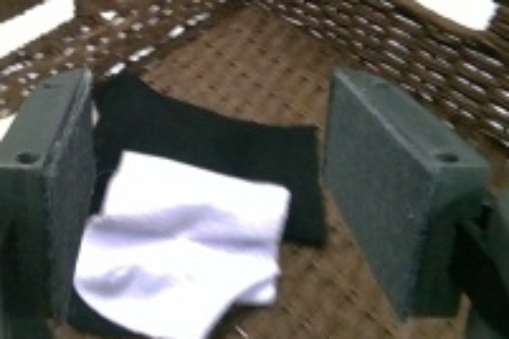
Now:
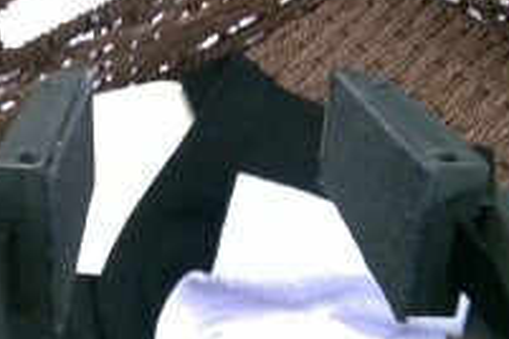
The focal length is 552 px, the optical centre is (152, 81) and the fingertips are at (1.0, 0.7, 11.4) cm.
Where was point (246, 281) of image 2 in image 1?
[127, 217]
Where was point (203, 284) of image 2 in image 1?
[101, 224]
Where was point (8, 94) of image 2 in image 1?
out of view
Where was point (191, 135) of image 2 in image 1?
[93, 129]
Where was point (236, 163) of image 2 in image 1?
[122, 144]
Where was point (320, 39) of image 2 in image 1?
[201, 60]
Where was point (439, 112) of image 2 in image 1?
[288, 107]
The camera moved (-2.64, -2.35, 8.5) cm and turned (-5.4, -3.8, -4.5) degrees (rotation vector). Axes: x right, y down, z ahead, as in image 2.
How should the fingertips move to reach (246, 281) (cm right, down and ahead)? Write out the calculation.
Same point in image 1: (127, 217)
Lens distortion: small
With the camera's turn undone = (127, 217) rotated by (5.4, 3.8, 4.5) degrees = (155, 162)
Disparity in y = 162 - 281 = -119 px
Pixels from centre = 162 - 81 = 81 px
Depth = (focal length * move down - pixels from centre * move ahead) / disparity = (552 * (-2.35) - 81 * 8.5) / (-119) = (-1297.2 - 688.5) / (-119) = -1985.7 / (-119) = 16.7 cm
Right of the camera = (x - centre x) * depth / focal length = (246 - 152) * 16.7 / 552 = 2.8 cm
Down from the camera = (y - centre y) * depth / focal length = (281 - 81) * 16.7 / 552 = 6.1 cm
Offset = (right, down, depth) - fingertips = (2.8, 6.1, 16.7) - (1.0, 0.7, 11.4) = (1.8, 5.4, 5.3) cm
Between the fingers? no
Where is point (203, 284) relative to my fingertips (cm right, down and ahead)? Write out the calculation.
Same point in image 1: (101, 224)
Lens distortion: small
With the camera's turn undone = (101, 224) rotated by (5.4, 3.8, 4.5) degrees = (130, 166)
Disparity in y = 166 - 284 = -118 px
Pixels from centre = 166 - 81 = 85 px
Depth = (focal length * move down - pixels from centre * move ahead) / disparity = (552 * (-2.35) - 85 * 8.5) / (-118) = (-1297.2 - 722.5) / (-118) = -2019.7 / (-118) = 17.1 cm
Right of the camera = (x - centre x) * depth / focal length = (203 - 152) * 17.1 / 552 = 1.6 cm
Down from the camera = (y - centre y) * depth / focal length = (284 - 81) * 17.1 / 552 = 6.3 cm
Offset = (right, down, depth) - fingertips = (1.6, 6.3, 17.1) - (1.0, 0.7, 11.4) = (0.6, 5.6, 5.7) cm
Between the fingers? no
